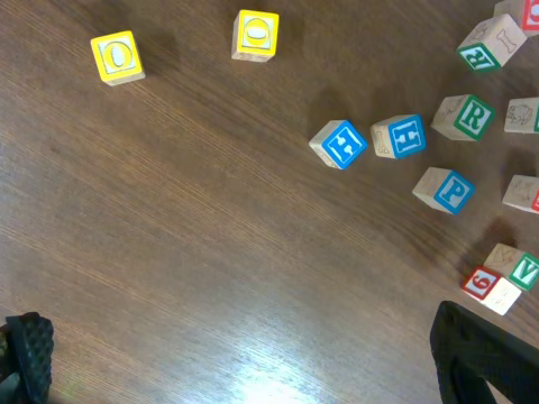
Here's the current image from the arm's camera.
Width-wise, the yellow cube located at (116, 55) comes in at 0.03 m.
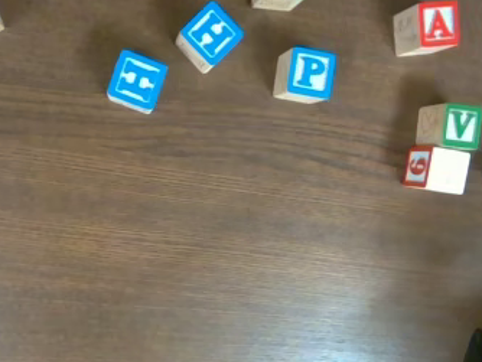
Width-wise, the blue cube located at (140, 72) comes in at 0.03 m.
